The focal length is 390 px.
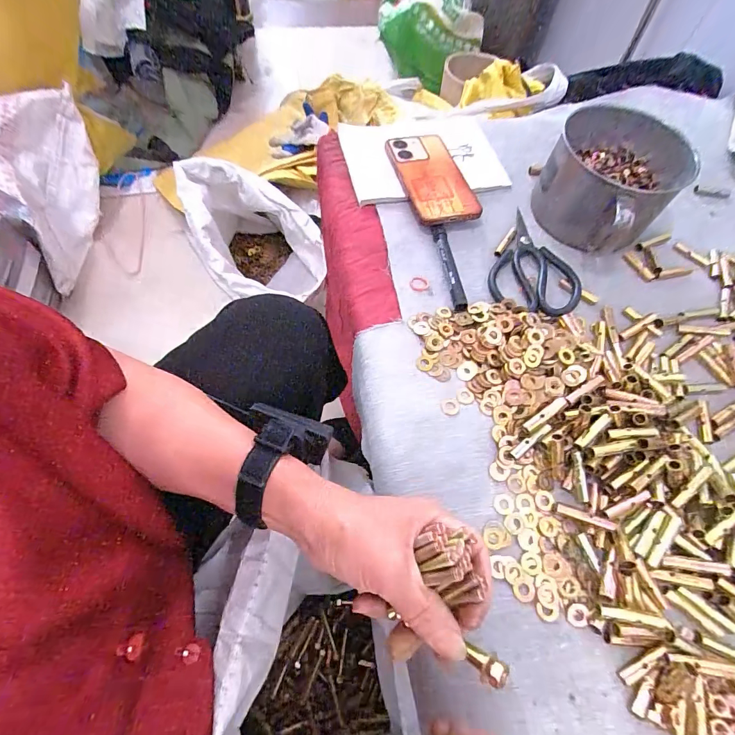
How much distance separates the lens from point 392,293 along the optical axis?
0.415m

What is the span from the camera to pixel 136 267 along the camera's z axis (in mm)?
921

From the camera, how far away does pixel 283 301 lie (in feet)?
1.215

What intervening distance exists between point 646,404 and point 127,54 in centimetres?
119.1

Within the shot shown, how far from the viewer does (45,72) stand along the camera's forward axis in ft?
2.412

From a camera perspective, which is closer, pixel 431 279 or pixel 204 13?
pixel 431 279

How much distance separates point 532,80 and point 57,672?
3.675 feet

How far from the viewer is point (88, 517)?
0.826 ft

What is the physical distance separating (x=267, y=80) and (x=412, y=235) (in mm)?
1090

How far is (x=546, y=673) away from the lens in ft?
0.905

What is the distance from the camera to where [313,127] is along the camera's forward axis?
936 millimetres

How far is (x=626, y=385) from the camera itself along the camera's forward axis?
341 mm

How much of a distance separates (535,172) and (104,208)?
3.119 feet

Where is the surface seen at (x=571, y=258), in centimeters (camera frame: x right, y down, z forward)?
(23.1, -12.4, 43.9)

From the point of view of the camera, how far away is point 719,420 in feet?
1.188

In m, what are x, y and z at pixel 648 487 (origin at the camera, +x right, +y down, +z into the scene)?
(0.233, 0.100, 0.320)

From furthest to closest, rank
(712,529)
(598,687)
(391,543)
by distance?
(712,529)
(598,687)
(391,543)

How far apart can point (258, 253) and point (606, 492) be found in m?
0.874

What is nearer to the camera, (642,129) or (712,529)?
(712,529)

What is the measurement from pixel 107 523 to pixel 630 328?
1.608 feet

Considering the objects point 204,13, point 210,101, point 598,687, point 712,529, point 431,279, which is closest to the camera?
point 598,687

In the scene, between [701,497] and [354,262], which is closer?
[701,497]

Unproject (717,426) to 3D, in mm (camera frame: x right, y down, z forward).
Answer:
(325, 55, 359)
